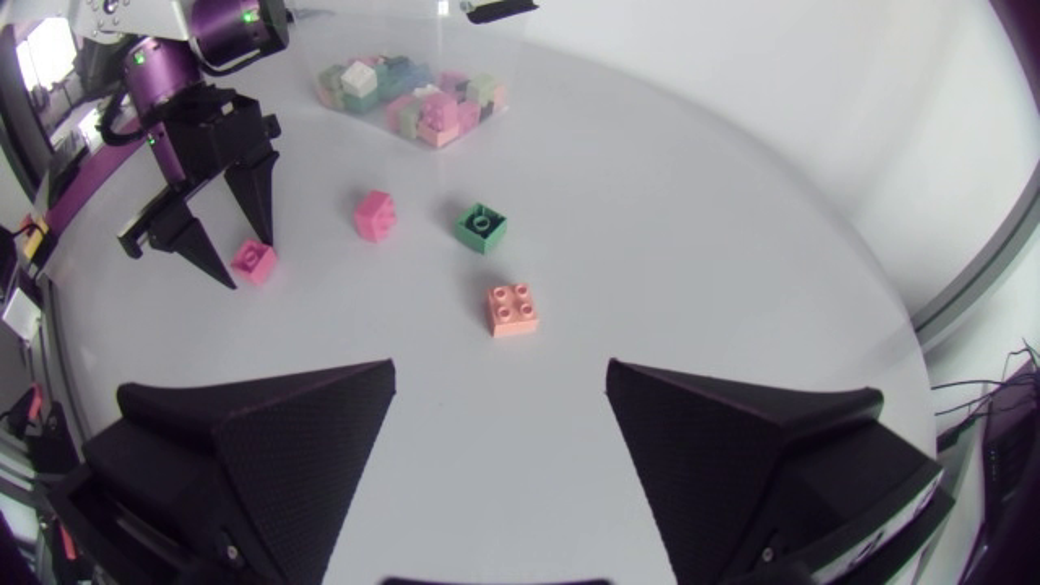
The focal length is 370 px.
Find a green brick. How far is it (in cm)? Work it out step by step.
Location: (480, 226)
Endpoints: (459, 217), (500, 238)
Size in pixels = sqrt((500 - 459)^2 + (238 - 217)^2) = 46 px
Actual size ≈ 3.8 cm
Distance = focal length * actual size / size in pixels = 370 * 3.8 / 46 = 30.6 cm
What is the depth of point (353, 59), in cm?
32.7
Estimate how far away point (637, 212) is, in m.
0.354
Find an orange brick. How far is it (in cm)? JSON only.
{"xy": [514, 309], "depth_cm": 26.0}
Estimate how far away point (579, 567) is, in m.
0.175
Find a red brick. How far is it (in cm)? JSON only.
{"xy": [252, 260], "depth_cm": 26.1}
